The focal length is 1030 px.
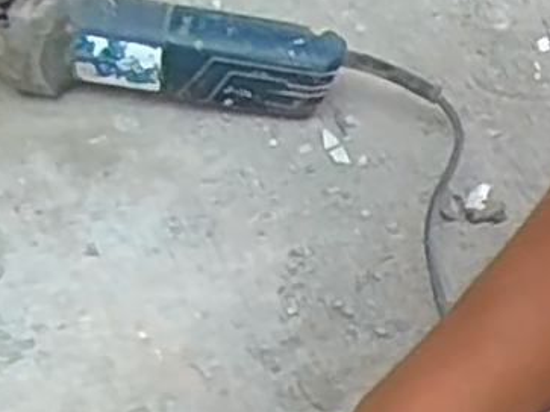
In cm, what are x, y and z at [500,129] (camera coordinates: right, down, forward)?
(16.3, -5.5, 73.7)

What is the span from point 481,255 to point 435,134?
0.390 feet

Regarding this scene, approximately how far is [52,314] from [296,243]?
0.504ft

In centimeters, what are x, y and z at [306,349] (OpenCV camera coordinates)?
(1.9, 8.3, 59.7)

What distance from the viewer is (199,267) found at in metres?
0.631

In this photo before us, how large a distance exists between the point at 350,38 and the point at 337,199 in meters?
0.175

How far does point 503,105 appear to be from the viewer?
753 millimetres

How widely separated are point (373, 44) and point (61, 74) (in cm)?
23.4

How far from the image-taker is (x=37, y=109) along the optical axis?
73.2 cm

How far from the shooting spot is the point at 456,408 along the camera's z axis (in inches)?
13.47

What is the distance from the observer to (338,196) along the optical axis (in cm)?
68.7

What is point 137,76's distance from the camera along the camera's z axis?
0.717 metres

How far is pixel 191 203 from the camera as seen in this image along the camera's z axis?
66.9cm

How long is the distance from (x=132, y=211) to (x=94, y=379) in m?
0.129

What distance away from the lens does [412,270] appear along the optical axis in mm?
637

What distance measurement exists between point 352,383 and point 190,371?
9.2cm

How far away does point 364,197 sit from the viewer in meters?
0.688

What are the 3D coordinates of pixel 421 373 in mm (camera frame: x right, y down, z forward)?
(51, 58, 353)
